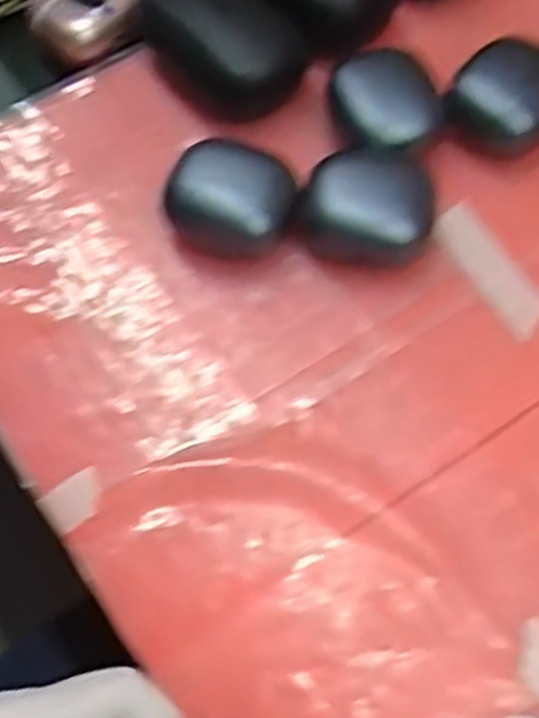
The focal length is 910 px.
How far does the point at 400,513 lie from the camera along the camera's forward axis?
35.2cm

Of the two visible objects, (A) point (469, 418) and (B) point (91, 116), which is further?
(B) point (91, 116)

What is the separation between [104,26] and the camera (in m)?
0.463

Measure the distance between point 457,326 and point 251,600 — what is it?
0.144 meters

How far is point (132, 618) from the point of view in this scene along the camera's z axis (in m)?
0.337

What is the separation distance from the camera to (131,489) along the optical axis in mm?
361

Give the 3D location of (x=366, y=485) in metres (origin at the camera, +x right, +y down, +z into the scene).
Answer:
(0.039, 0.051, 0.358)

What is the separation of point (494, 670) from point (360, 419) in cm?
11.0

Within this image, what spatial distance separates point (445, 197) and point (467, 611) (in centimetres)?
18.4

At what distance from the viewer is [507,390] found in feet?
1.222

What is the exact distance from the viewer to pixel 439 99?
427 millimetres

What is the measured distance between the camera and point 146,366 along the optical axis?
15.19 inches

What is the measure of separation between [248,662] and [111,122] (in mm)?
260

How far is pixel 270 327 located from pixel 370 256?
0.054 m

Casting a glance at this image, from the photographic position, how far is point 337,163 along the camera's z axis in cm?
39.7

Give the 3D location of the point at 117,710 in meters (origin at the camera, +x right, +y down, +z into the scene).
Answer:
(-0.043, 0.099, 0.251)

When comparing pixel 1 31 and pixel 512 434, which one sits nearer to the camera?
pixel 512 434

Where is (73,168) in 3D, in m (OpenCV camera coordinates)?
(-0.092, -0.089, 0.432)

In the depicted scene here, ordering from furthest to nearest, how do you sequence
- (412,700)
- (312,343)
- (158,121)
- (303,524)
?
(158,121)
(312,343)
(303,524)
(412,700)

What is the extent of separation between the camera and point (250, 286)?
402 mm

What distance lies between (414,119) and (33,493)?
23.8cm

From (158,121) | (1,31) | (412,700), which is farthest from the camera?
(1,31)

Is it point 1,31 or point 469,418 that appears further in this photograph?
point 1,31
